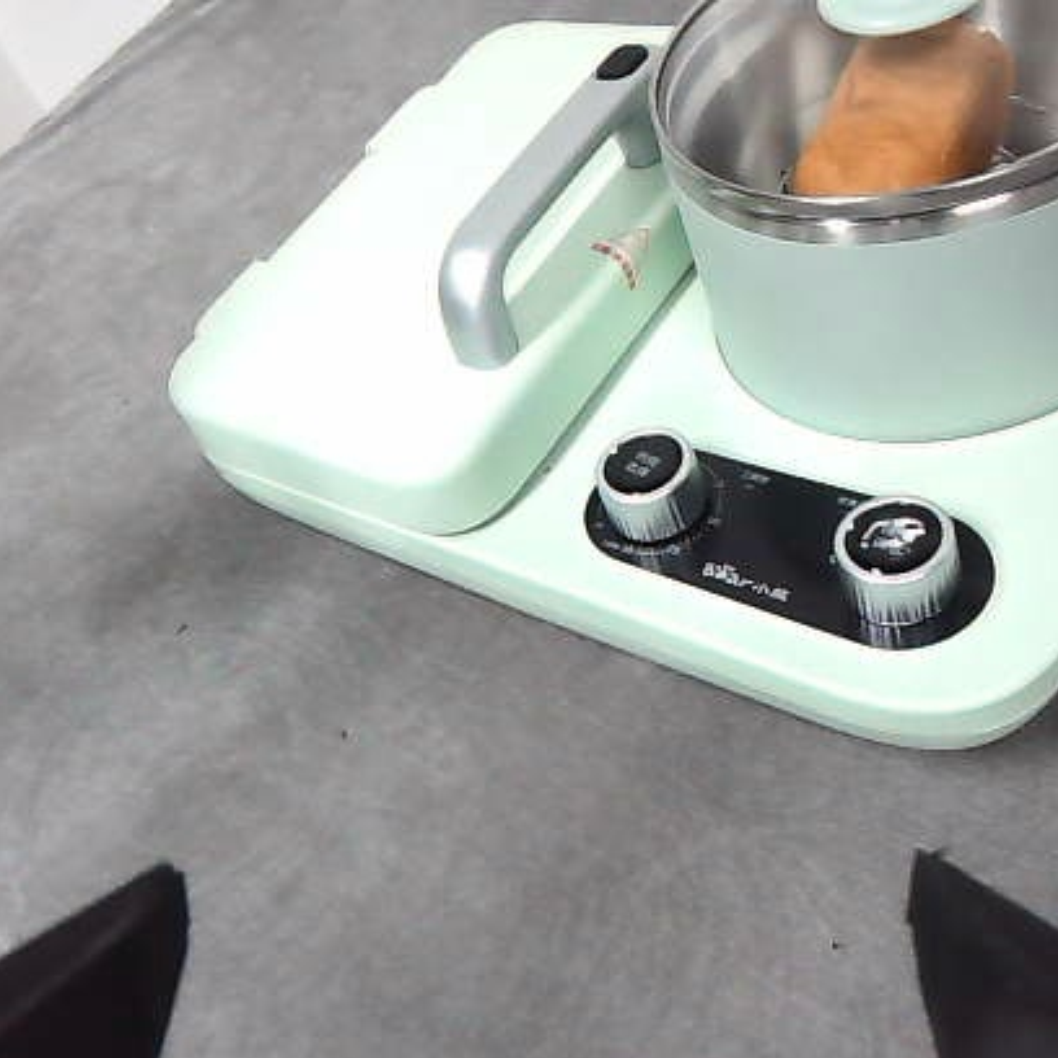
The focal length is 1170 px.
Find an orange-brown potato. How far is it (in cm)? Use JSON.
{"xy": [921, 102], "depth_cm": 34.1}
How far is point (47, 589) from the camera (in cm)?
55.7
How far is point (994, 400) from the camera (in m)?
0.35
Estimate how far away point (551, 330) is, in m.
0.41
